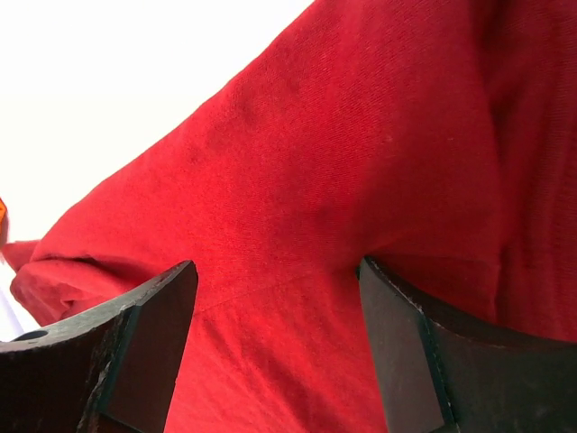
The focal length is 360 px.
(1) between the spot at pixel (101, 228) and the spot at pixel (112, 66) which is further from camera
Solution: The spot at pixel (101, 228).
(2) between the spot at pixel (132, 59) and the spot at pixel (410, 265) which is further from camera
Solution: The spot at pixel (132, 59).
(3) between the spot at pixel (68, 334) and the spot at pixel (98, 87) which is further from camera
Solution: The spot at pixel (98, 87).
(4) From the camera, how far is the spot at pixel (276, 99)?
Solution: Around 127 millimeters.
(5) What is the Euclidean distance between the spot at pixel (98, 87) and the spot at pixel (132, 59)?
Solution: Around 48 millimeters.
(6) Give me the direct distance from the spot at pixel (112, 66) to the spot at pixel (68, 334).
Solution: Around 195 millimeters.
